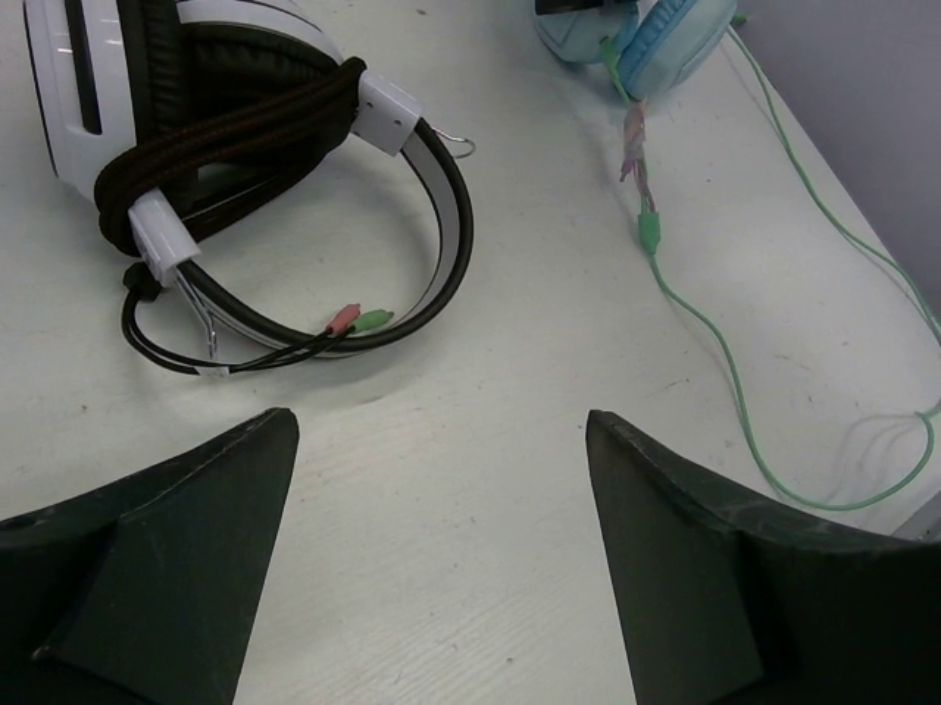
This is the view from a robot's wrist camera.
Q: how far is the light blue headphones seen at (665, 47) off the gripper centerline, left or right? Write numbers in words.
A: Right: six inches
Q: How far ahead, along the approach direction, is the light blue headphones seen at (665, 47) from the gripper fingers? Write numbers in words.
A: Fifteen inches
